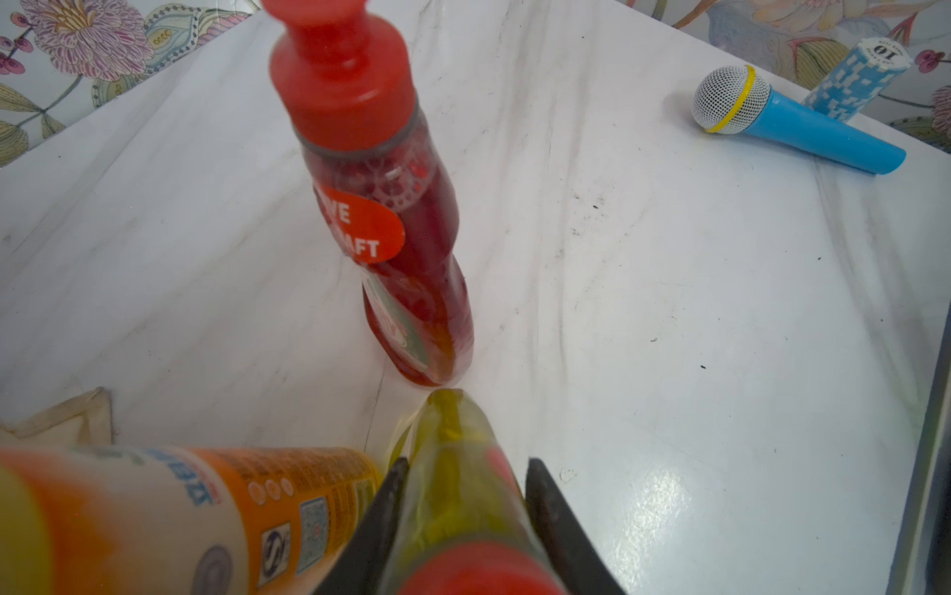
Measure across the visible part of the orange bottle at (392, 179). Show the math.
Real size: about 3.3 cm
Edge pixels: (319, 204), (441, 163)
Size in the image = sqrt((441 - 319)^2 + (204 - 163)^2) = 129 px
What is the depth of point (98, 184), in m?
0.294
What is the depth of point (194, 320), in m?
0.249
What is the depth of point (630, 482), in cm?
21.0
